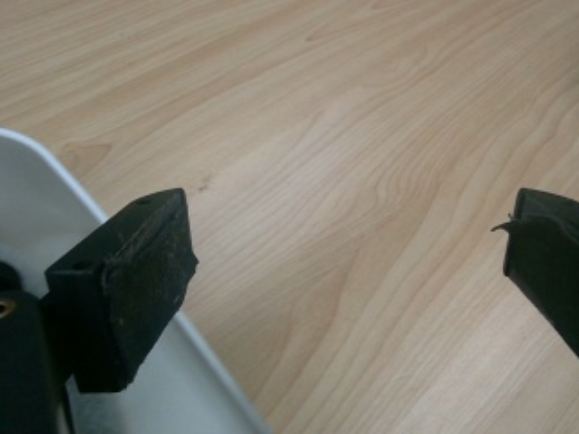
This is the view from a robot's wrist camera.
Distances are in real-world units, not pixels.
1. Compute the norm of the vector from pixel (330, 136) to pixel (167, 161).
roughly 11.3 centimetres
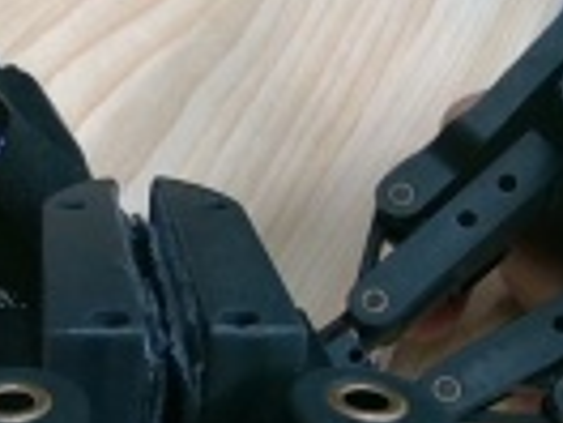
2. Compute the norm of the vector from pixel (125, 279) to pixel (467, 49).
roughly 30.9 centimetres
